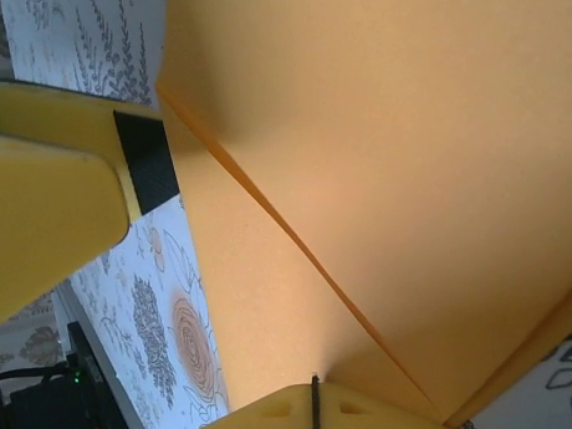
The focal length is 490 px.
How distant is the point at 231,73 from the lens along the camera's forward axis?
9.8cm

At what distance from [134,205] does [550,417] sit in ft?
0.365

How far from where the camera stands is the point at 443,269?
65mm

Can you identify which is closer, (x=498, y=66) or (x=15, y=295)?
(x=498, y=66)

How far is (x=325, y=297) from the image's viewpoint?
8.8 cm

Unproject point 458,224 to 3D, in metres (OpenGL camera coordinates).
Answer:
(0.022, -0.001, -0.062)

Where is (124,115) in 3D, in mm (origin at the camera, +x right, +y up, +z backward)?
(-42, 26, -129)

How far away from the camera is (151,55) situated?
155 millimetres

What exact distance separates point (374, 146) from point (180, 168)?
7.0cm

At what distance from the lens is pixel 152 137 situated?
0.427 feet

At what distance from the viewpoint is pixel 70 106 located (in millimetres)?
130

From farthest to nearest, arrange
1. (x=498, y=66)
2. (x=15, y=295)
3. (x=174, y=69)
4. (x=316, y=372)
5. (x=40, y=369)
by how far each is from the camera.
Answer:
(x=40, y=369), (x=174, y=69), (x=316, y=372), (x=15, y=295), (x=498, y=66)

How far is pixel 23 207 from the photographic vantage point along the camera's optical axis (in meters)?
0.074

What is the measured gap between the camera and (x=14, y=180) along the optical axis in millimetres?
73

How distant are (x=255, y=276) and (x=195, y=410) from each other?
0.352 feet

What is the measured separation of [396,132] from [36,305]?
74.4 cm

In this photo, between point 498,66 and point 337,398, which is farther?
point 337,398

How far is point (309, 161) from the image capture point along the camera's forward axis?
3.29 inches

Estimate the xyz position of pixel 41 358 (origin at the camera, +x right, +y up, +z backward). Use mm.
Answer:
(-357, -211, -720)

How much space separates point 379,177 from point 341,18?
0.024 metres

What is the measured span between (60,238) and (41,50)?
32.5 centimetres

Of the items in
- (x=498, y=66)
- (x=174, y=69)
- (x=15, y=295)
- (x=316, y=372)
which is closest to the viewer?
(x=498, y=66)

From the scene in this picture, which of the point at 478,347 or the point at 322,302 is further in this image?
the point at 322,302
